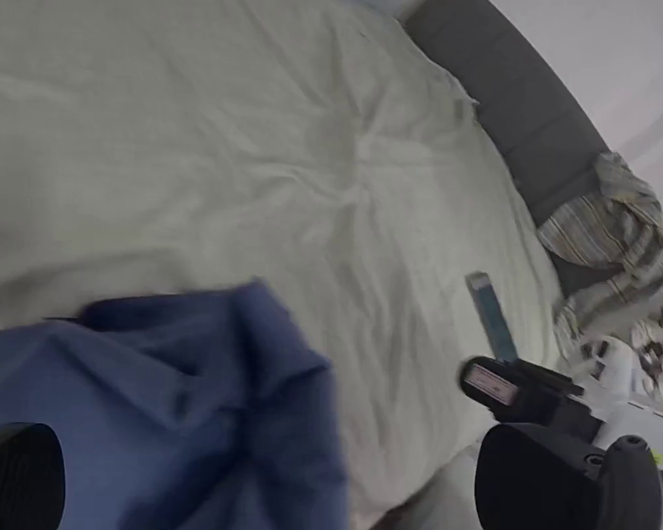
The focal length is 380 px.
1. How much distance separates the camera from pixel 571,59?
1.670 m
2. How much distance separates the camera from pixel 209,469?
0.205 m
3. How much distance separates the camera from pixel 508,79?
0.925 m
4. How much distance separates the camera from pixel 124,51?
0.297 m
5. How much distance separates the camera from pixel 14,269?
0.173 m
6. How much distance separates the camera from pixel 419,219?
0.541 m
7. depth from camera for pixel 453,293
0.531 m
